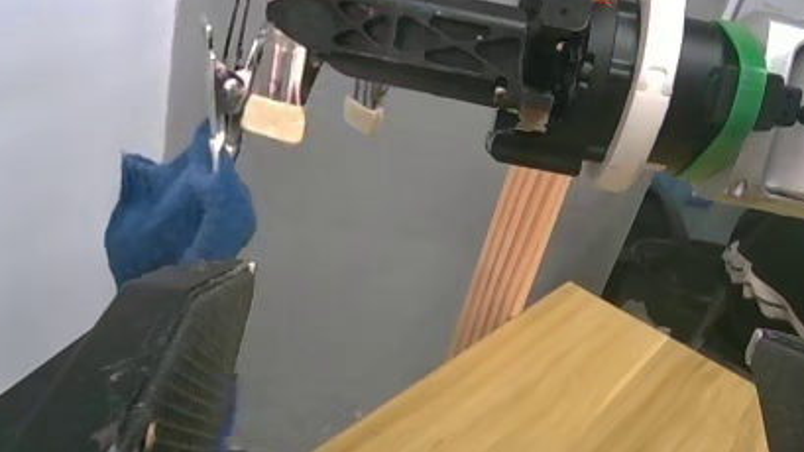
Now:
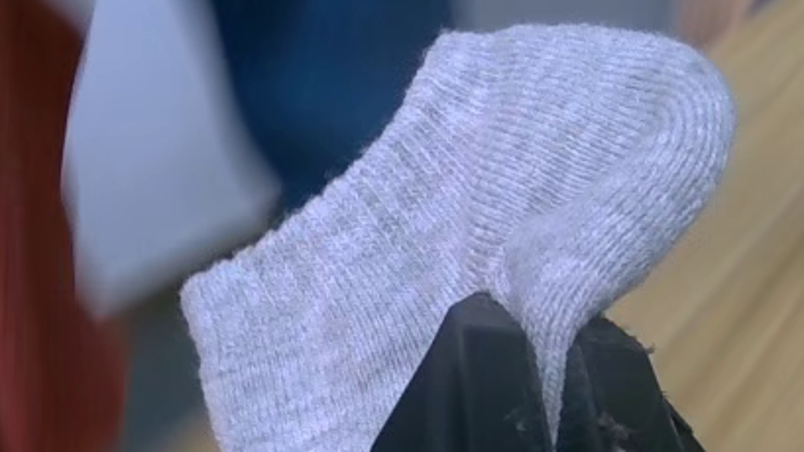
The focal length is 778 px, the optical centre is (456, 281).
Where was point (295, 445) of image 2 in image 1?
out of view
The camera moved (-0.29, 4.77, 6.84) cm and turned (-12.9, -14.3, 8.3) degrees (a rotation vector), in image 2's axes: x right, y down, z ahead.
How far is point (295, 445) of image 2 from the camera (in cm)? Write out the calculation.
In image 1: out of view, so can't triangulate
Estimated depth ≈ 12.1 cm
